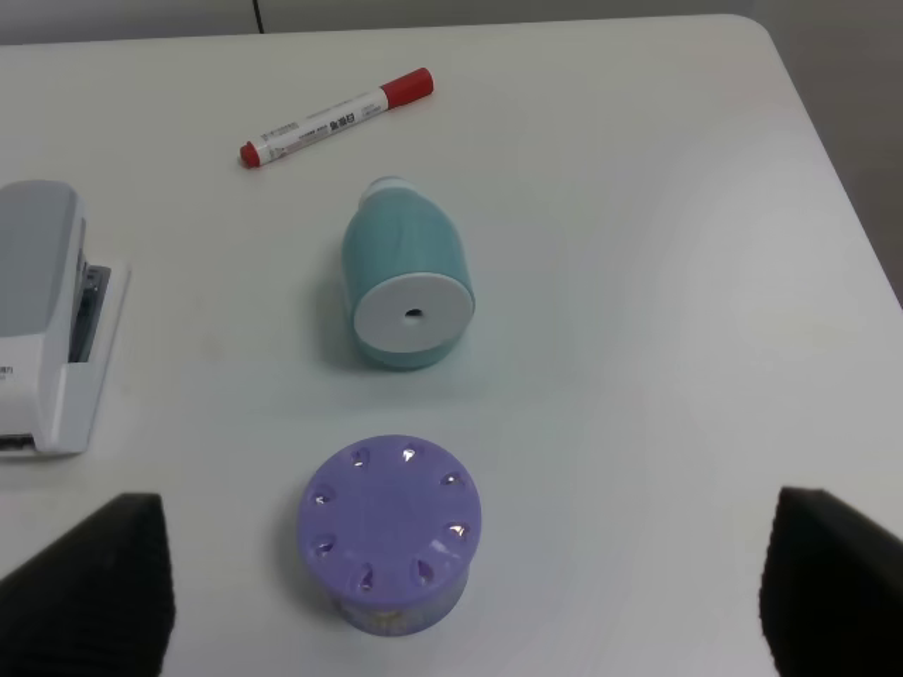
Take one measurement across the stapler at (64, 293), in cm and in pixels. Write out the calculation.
Real span ≈ 13.6 cm
Edges: (64, 184), (64, 454)
Apparent span = 454 - 184 = 270 px
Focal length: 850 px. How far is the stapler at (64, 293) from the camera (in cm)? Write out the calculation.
Distance = focal length · real span / apparent span = 850 · 13.6 / 270 = 42.8 cm
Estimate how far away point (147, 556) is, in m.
0.11
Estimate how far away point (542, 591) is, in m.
0.39
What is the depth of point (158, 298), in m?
0.50
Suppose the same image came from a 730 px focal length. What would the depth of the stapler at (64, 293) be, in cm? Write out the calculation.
Distance = focal length · real span / apparent span = 730 · 13.6 / 270 = 36.8 cm
